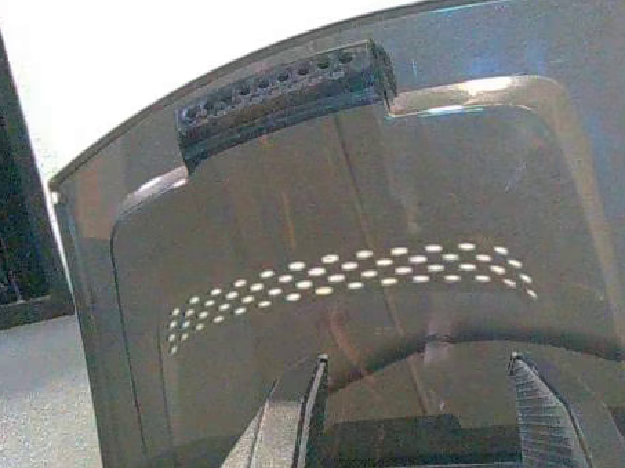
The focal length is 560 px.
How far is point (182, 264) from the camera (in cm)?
40.6
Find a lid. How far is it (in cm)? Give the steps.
Pixel: (418, 193)
Edge pixels: (339, 25), (410, 464)
Apparent size = sqrt((410 - 339)**2 + (464 - 25)**2) = 445 px
Physical size ~ 27.7 cm
Depth = focal length * physical size / apparent size = 560 * 27.7 / 445 = 34.9 cm
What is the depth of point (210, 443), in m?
0.417
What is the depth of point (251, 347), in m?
0.398
